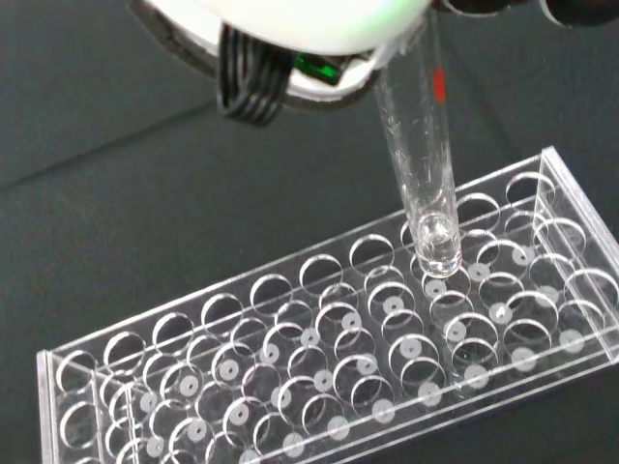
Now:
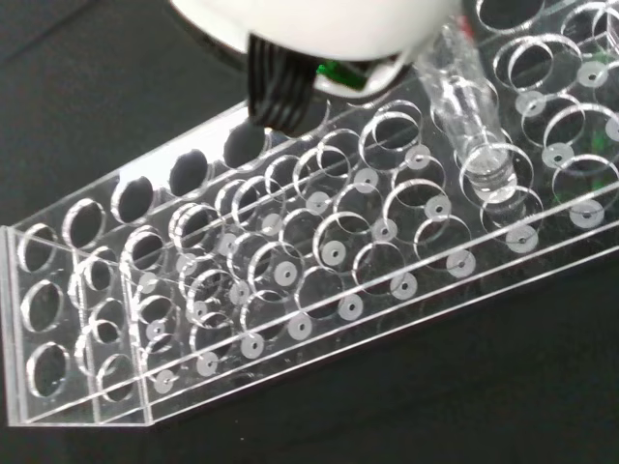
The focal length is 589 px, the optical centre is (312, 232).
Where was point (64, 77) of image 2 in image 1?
[63, 210]
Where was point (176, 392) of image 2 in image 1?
out of view
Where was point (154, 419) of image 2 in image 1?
out of view
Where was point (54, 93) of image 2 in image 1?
[53, 223]
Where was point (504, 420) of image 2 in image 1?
out of view
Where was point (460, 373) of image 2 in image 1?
out of view
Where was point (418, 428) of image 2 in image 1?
out of view
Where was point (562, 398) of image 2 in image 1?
out of view
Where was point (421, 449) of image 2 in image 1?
out of view
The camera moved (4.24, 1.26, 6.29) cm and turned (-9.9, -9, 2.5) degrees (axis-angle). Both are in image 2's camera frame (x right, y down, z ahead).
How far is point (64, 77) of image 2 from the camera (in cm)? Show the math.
Match in image 1: (63, 210)
Lens distortion: small
With the camera's turn undone = (63, 210) rotated by (9.9, 9, -2.5) degrees = (160, 119)
Disparity in x = 160 - 64 = 96 px
Pixels from centre = 160 - 312 = -152 px
Depth = (focal length × move right - pixels from centre × move ahead) / disparity = (589 × 4.24 - (-152) × 6.29) / 96 = (2497.36 - (-956.08)) / 96 = 3453.44 / 96 = 36.0 cm
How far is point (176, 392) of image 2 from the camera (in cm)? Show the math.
Match in image 1: out of view, so can't triangulate
Depth by eye ≈ 26.4 cm
